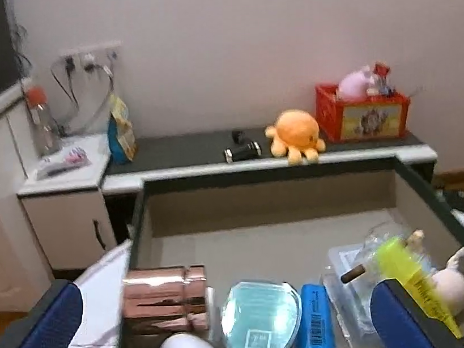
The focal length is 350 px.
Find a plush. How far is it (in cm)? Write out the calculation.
Location: (296, 132)
Opposite edges: (270, 145), (319, 131)
Size in the image = sqrt((319 - 270)^2 + (145 - 131)^2) = 51 px
Real size: about 16.6 cm
Depth = focal length * real size / size in the image = 350 * 16.6 / 51 = 113.9 cm
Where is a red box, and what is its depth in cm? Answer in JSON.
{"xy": [378, 116], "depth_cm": 117.0}
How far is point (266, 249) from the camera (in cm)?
32.5
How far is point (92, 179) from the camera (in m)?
1.029
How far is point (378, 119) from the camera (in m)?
1.178
